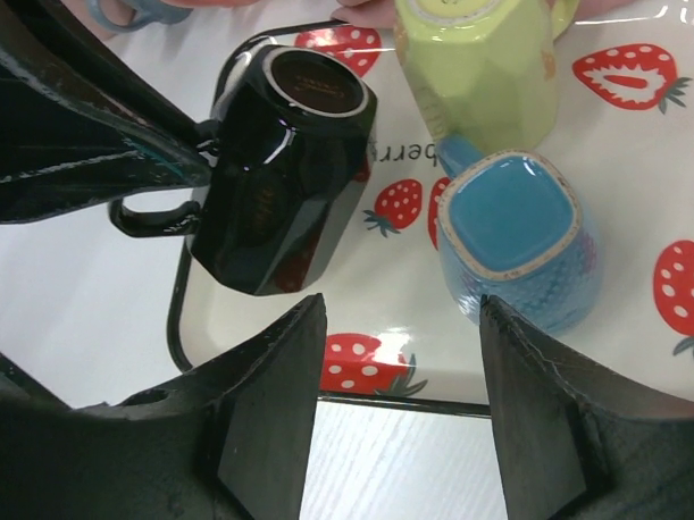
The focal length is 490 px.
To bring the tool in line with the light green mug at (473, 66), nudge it right.
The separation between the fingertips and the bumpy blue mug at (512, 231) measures 6 centimetres.
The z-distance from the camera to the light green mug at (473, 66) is 22 centimetres.
